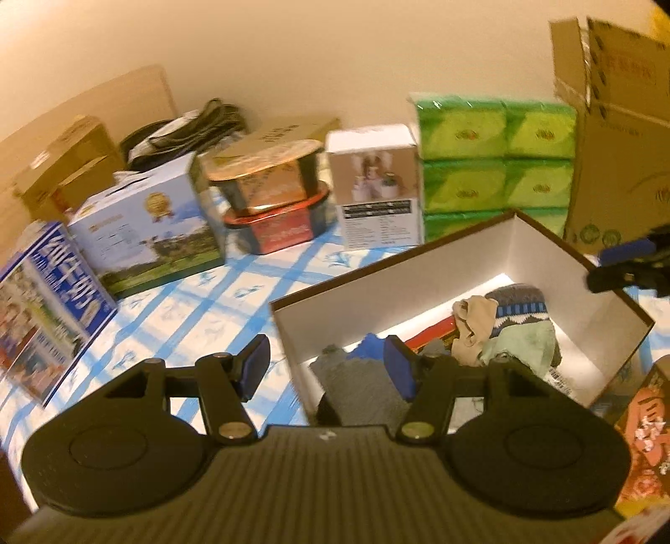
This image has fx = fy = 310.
- the spot at pixel (263, 235) depth value (cm): 55.4
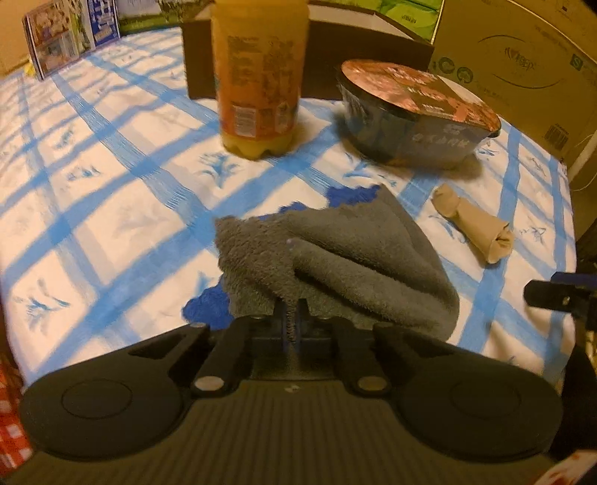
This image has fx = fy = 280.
- the spot at pixel (186, 165) depth value (cm): 26.2
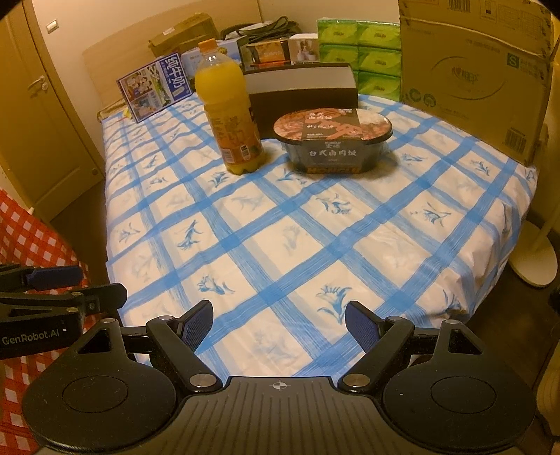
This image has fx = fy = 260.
- the spot at pixel (194, 105) depth value (cm): 86.7
